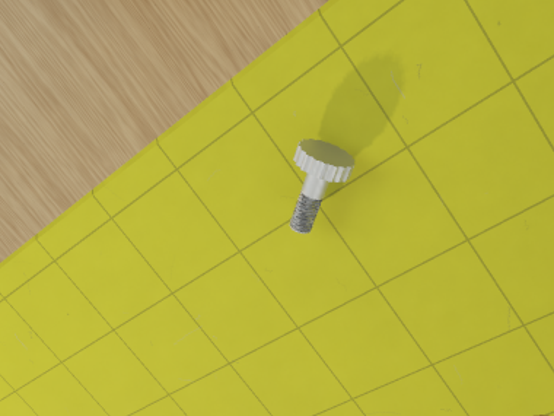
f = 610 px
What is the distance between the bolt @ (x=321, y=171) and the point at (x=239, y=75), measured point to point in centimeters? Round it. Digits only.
5
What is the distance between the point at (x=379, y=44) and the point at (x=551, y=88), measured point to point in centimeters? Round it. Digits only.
5
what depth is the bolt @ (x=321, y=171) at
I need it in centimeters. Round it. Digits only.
19
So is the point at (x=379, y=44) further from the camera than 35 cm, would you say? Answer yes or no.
No
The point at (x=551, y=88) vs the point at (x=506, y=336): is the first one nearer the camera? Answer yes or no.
Yes
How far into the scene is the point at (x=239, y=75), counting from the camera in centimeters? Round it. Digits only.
21
